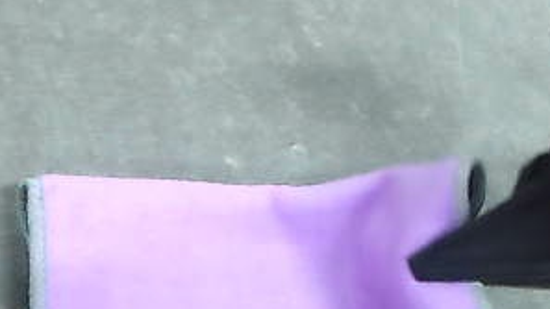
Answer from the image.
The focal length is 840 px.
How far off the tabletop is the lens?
0.278 meters.
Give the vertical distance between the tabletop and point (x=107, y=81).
0.000 meters.
